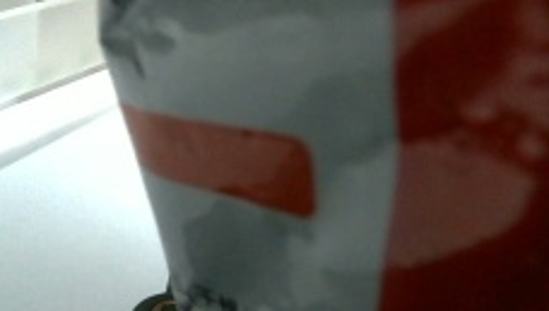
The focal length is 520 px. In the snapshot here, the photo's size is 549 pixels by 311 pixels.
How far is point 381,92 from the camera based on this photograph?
44mm

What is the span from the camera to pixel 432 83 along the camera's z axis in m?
0.043

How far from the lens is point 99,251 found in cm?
19.0

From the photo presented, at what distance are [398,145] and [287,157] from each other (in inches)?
0.40

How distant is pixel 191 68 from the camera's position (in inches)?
1.96

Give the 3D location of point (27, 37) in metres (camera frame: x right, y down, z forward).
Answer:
(-0.100, -0.048, 0.210)

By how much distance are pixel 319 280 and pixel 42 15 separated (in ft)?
0.648

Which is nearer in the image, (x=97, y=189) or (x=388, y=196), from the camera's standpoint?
(x=388, y=196)

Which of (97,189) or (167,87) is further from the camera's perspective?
(97,189)

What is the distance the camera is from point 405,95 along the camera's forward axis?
0.044 metres

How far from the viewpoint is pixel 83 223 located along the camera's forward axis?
19.8cm

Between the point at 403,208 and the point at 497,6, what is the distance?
0.058ft

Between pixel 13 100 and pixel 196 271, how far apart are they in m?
0.203

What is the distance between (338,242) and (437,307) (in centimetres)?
1.1

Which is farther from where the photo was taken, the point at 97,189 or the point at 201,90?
the point at 97,189

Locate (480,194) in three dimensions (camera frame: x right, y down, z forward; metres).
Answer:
(0.017, 0.003, 0.044)

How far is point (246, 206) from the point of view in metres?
0.053

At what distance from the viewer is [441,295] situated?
1.89 inches

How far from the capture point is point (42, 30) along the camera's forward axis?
215mm

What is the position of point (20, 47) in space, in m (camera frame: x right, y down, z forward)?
(-0.103, -0.044, 0.209)
